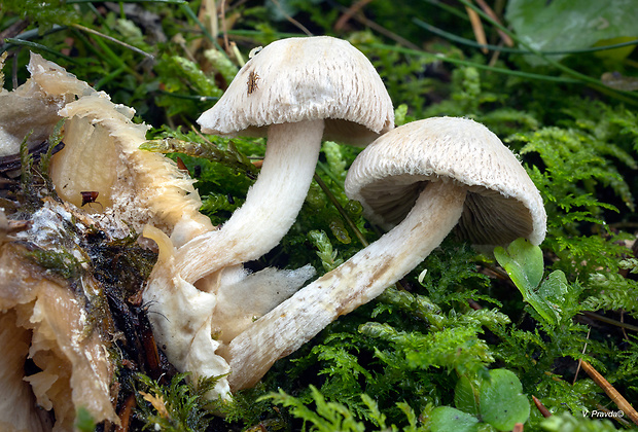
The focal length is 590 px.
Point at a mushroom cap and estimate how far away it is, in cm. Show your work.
Location: (455, 163)
Edge pixels: (358, 156), (541, 204)
Apparent span = √((541 - 358)² + (204 - 156)²) = 189 px
Physical span ≈ 2.9 cm
Distance from the camera = focal length × physical span / apparent span = 590 × 2.9 / 189 = 9.1 cm
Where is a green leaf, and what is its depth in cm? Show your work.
Location: (531, 277)
Edge pixels: (509, 245), (560, 320)
Apparent span = √((560 - 509)² + (320 - 245)²) = 91 px
Physical span ≈ 1.5 cm
Distance from the camera = focal length × physical span / apparent span = 590 × 1.5 / 91 = 9.7 cm
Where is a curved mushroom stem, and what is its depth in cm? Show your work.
Location: (345, 286)
Edge pixels: (229, 376), (464, 195)
Apparent span = √((464 - 229)² + (376 - 195)²) = 297 px
Physical span ≈ 4.7 cm
Distance from the camera = focal length × physical span / apparent span = 590 × 4.7 / 297 = 9.3 cm
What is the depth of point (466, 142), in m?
0.088
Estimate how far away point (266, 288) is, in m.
0.097
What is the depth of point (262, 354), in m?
0.090
